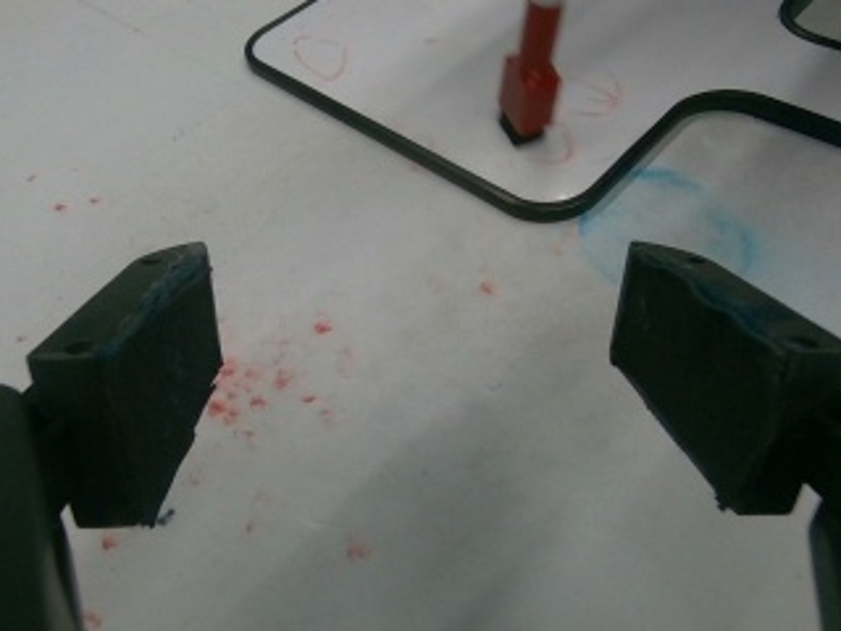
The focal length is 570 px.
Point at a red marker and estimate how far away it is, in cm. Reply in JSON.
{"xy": [532, 80], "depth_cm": 16.3}
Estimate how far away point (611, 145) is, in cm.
17.5
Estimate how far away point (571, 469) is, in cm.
12.5
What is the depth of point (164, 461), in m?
0.084
